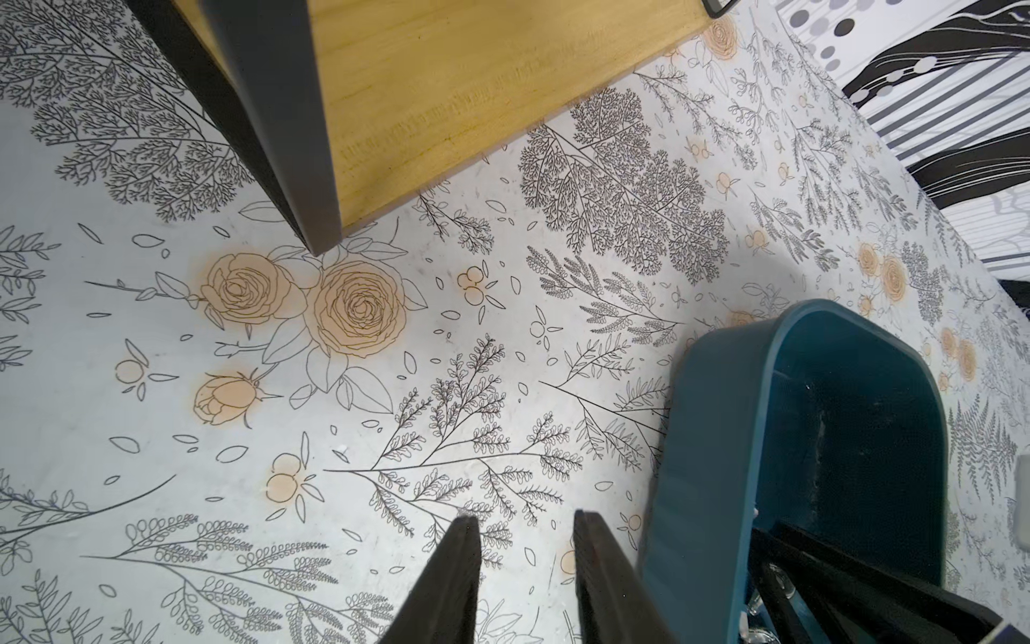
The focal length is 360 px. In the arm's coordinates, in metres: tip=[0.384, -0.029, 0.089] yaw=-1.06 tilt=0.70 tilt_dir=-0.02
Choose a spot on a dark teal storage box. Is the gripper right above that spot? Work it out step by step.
Dark teal storage box: at (806, 421)
Going straight down, the gripper lands at: (454, 460)
Error right in the picture ≈ 0.252 m
Error up in the picture ≈ 0.002 m
Picture right, in the arm's axes = (cos(yaw), sin(yaw)) = (cos(-1.06), sin(-1.06)) = (0.489, -0.872)
Picture up, in the arm's axes = (-sin(yaw), cos(yaw)) = (0.872, 0.489)
Move = error right × picture right + error up × picture up = 0.252 × (0.489, -0.872) + 0.002 × (0.872, 0.489) = (0.125, -0.219) m
Target = tip + move = (0.384, -0.029) + (0.125, -0.219) = (0.509, -0.248) m
Distance to move = √(0.125² + (-0.219)²) = 0.252 m
Lined up (within 0.02 m)? 0.252 ≥ 0.02, so no
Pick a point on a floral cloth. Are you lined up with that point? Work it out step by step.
Floral cloth: at (262, 410)
Going straight down, the gripper lands at: (454, 460)
Error right in the picture ≈ -0.075 m
Error up in the picture ≈ 0.025 m
Picture right, in the arm's axes = (cos(yaw), sin(yaw)) = (cos(-1.06), sin(-1.06)) = (0.489, -0.872)
Picture up, in the arm's axes = (-sin(yaw), cos(yaw)) = (0.872, 0.489)
Move = error right × picture right + error up × picture up = -0.075 × (0.489, -0.872) + 0.025 × (0.872, 0.489) = (-0.015, 0.078) m
Target = tip + move = (0.384, -0.029) + (-0.015, 0.078) = (0.369, 0.049) m
Distance to move = √((-0.015)² + 0.078²) = 0.079 m
Lined up (within 0.02 m)? 0.079 ≥ 0.02, so no
